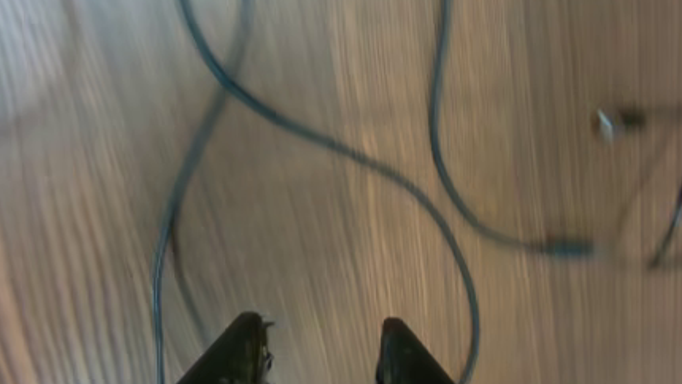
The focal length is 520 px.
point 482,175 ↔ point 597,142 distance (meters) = 0.080
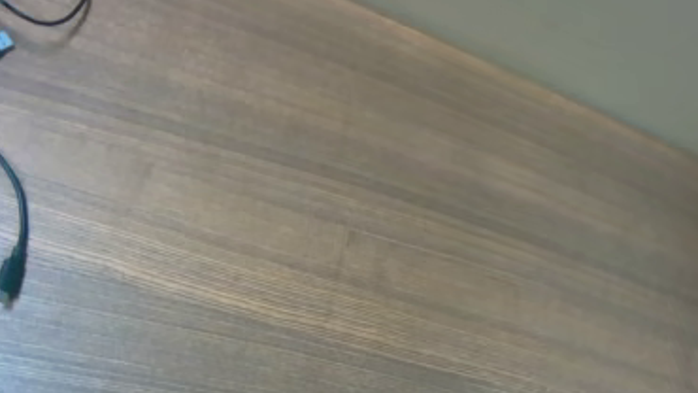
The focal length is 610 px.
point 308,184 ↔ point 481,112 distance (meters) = 0.231
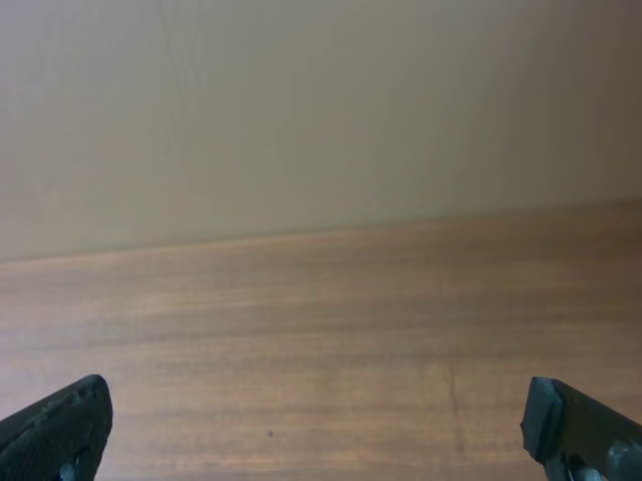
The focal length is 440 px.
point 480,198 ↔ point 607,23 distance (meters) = 0.256
